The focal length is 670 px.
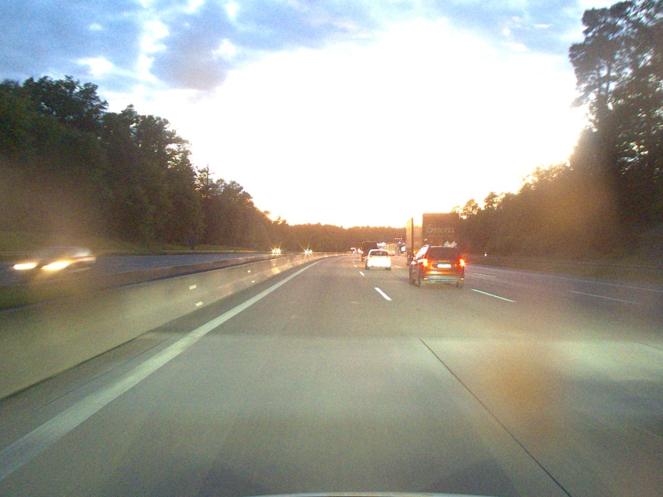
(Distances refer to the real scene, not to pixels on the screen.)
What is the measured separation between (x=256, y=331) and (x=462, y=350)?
394cm

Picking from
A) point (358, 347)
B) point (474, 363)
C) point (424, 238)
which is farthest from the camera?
point (424, 238)

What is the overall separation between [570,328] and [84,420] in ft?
33.9

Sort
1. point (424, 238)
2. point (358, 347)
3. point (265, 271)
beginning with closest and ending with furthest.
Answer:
1. point (358, 347)
2. point (265, 271)
3. point (424, 238)

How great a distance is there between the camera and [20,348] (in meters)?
7.35

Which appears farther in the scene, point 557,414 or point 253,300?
point 253,300

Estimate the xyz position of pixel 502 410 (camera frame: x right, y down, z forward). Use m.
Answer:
(1.66, 1.50, 6.50)

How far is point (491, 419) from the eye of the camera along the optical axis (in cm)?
613

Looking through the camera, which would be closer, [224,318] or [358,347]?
[358,347]

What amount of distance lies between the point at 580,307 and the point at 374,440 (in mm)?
14757

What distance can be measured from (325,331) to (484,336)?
2915mm

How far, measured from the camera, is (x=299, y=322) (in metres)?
14.0

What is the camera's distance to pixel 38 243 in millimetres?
74274

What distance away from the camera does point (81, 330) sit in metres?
9.16

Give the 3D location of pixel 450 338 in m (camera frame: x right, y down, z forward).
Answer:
(2.09, 1.51, 11.69)

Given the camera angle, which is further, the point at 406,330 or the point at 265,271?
the point at 265,271

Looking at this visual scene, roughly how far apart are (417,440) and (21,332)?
15.0ft

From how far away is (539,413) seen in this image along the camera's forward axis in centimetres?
637

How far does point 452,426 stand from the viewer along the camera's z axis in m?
5.85

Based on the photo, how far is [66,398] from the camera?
273 inches

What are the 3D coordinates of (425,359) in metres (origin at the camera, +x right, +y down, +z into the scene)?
(1.34, 1.51, 9.55)

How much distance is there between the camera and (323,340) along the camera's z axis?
11366 mm

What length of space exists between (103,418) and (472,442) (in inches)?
129
